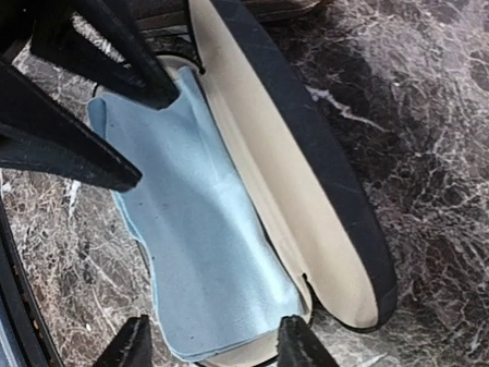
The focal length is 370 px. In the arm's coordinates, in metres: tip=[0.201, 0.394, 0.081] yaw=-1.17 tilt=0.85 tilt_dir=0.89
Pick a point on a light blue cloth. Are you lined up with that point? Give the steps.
Light blue cloth: pixel (224, 291)
Going straight down, the gripper lands at: (283, 303)
Offset right in the picture ~ -0.024 m
Offset up in the picture ~ 0.006 m
Picture right, in the arm's axes = (cos(yaw), sin(yaw)) = (cos(-1.17), sin(-1.17)) = (0.390, -0.921)
Picture up, in the arm's axes = (-sin(yaw), cos(yaw)) = (0.921, 0.390)
Move = offset right * picture right + offset up * picture up = -0.024 * (0.390, -0.921) + 0.006 * (0.921, 0.390) = (-0.004, 0.024) m
New position = tip + move = (0.201, 0.394) + (-0.004, 0.024) = (0.197, 0.418) m
Distance to move = sqrt((-0.004)**2 + 0.024**2) = 0.024 m
Lined up (within 0.02 m)? 0.024 >= 0.02, so no
